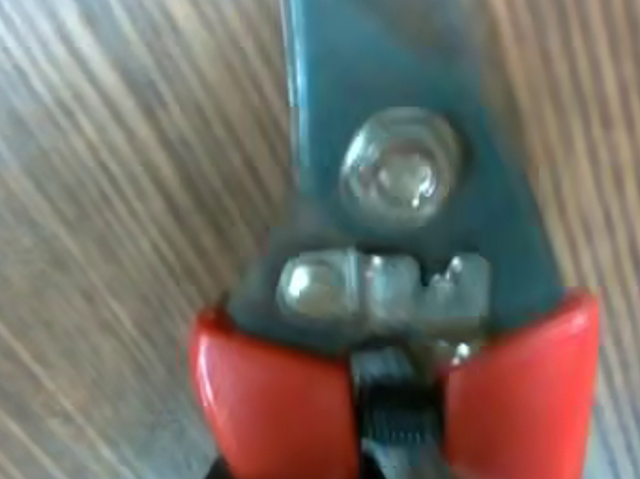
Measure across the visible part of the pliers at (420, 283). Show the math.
Physical span ~ 4.5 cm
Edge pixels: (261, 257), (597, 313)
Apparent span = sqrt((597 - 261)**2 + (313 - 257)**2) = 341 px
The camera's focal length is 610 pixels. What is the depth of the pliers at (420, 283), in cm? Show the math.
Depth = focal length * physical span / apparent span = 610 * 4.5 / 341 = 8.0 cm
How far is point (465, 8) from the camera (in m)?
0.073
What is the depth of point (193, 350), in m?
0.080
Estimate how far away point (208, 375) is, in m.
0.078
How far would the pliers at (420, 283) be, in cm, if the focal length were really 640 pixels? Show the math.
Depth = focal length * physical span / apparent span = 640 * 4.5 / 341 = 8.4 cm
